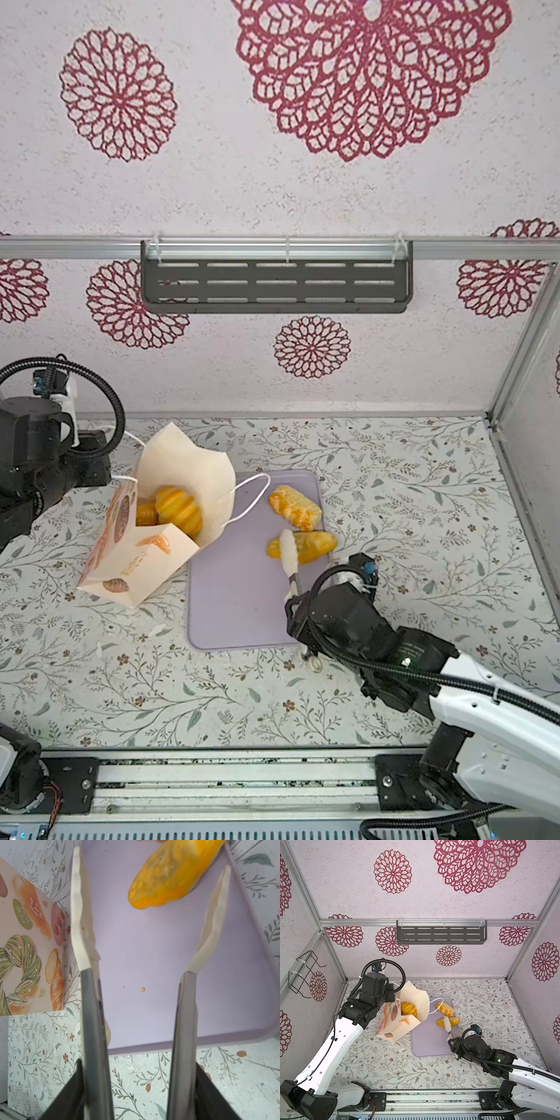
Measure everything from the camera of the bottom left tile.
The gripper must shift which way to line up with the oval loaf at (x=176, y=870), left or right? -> right
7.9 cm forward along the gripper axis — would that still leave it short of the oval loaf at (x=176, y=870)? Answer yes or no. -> yes
